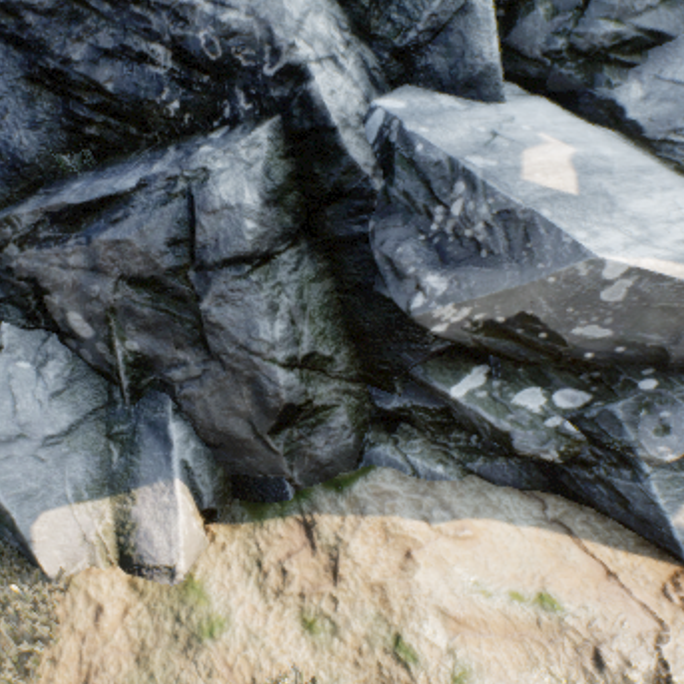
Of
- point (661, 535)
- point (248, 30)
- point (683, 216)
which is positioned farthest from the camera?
point (661, 535)

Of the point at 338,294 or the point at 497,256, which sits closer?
the point at 497,256

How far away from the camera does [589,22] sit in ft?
28.0

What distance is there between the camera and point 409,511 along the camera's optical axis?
849 cm

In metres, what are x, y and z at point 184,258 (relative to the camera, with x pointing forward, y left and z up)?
(7.23, 1.86, 0.98)

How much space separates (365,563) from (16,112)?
7.26 m

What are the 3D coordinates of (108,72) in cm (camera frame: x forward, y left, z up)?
(747, 291, 335)

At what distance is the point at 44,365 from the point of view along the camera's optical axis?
323 inches

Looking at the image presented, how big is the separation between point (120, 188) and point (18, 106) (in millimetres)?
2122

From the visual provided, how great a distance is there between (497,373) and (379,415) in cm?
163

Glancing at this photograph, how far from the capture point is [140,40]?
288 inches

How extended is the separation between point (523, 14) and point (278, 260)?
14.6 ft

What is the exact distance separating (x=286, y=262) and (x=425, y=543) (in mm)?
3874

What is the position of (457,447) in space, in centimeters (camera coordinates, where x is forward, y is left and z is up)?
(907, -148, -142)

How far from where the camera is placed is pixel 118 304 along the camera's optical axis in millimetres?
7703

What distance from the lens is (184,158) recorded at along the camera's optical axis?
23.4 ft

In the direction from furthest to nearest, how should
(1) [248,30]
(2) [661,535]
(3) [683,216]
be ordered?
(2) [661,535]
(3) [683,216]
(1) [248,30]

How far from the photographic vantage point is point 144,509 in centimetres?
804

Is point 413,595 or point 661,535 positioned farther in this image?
point 661,535

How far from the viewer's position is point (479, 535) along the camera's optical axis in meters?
8.42

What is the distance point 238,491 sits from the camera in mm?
8701

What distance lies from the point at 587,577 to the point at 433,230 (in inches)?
173

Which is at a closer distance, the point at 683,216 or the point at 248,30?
the point at 248,30
